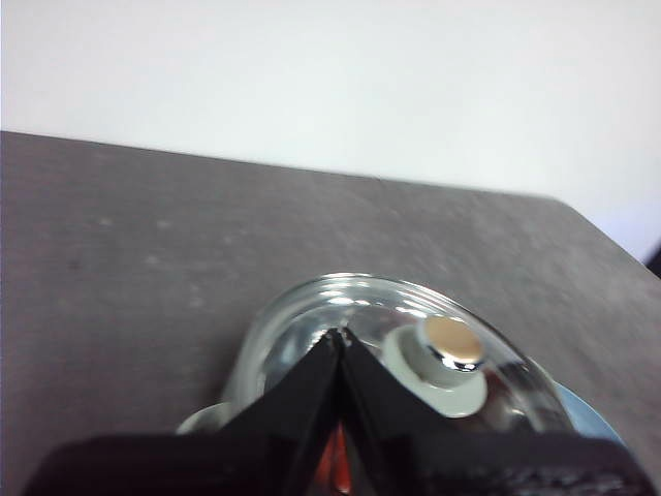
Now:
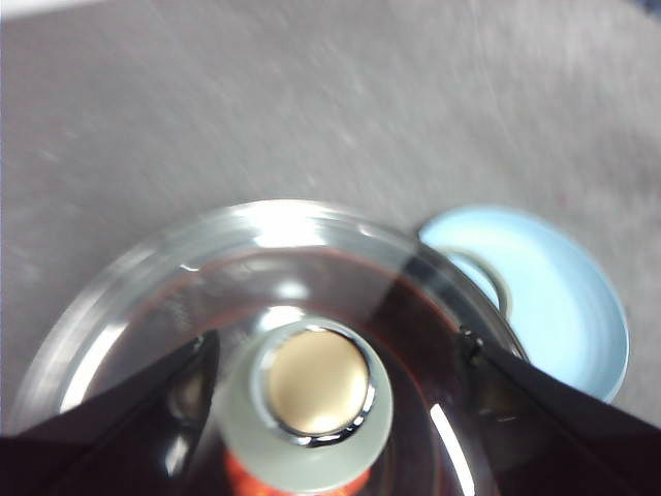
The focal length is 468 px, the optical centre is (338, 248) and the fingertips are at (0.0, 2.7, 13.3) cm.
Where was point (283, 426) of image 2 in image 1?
[436, 353]
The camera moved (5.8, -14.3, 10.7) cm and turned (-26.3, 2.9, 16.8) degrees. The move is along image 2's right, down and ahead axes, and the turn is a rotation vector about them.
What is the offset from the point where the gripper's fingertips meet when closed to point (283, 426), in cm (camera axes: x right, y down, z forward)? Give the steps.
Match in image 1: (436, 353)
Lens distortion: small
With the camera's turn undone = (436, 353) rotated by (26.3, -2.9, -16.8) degrees = (407, 107)
Disparity in y = 107 - 426 = -319 px
Pixels from centre = 107 - 248 = -141 px
Depth = (focal length * move down - pixels from centre * move ahead) / disparity = (468 * (-14.3) - (-141) * 10.7) / (-319) = (-6692.4 - (-1508.7)) / (-319) = -5183.7 / (-319) = 16.2 cm
Right of the camera = (x - centre x) * depth / focal length = (283 - 338) * 16.2 / 468 = -1.9 cm
Down from the camera = (y - centre y) * depth / focal length = (426 - 248) * 16.2 / 468 = 6.2 cm
From the fingertips = (right, down, depth) - fingertips = (-1.9, 6.2, 16.2) - (0.0, 2.7, 13.3) = (-1.9, 3.5, 2.9) cm
If I closed now, would that point be between the fingertips? no
